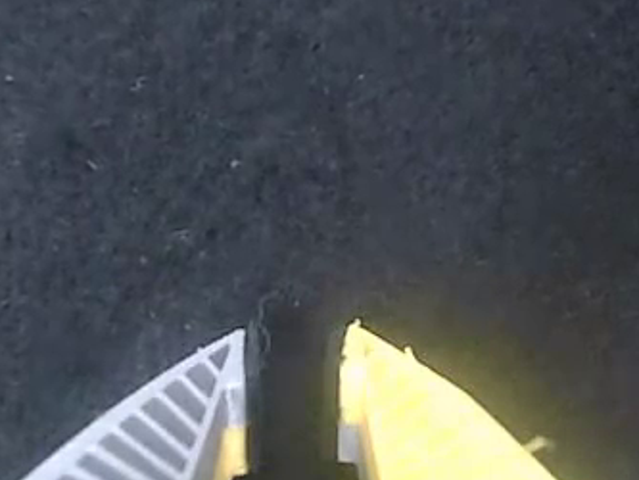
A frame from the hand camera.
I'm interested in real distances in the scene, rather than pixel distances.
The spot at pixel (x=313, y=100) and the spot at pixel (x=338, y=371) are 4.1 centimeters apart.
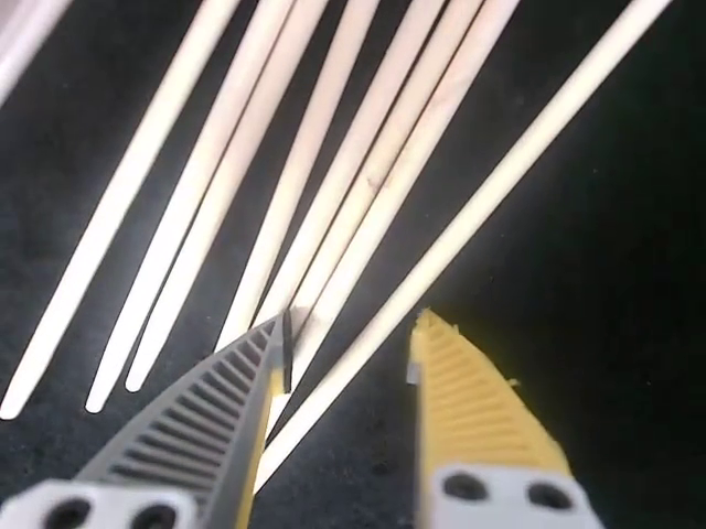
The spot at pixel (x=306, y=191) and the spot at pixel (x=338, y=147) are 1.3 centimeters apart.
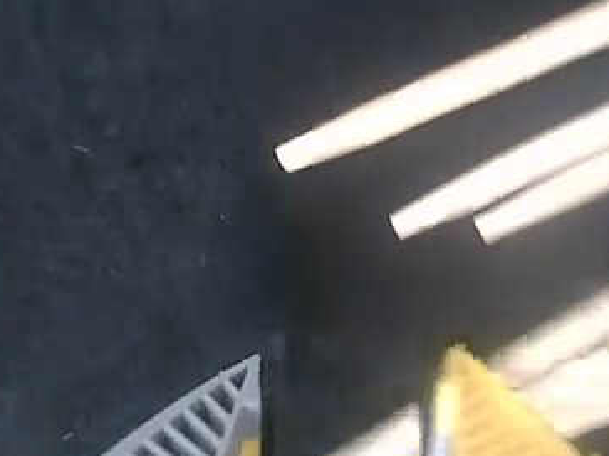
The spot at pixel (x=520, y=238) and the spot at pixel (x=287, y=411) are 5.3 centimeters apart.
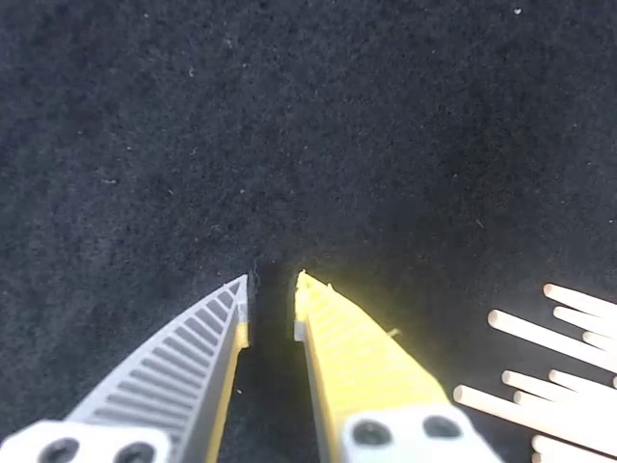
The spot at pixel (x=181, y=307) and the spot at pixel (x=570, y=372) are 13.0 centimeters apart.
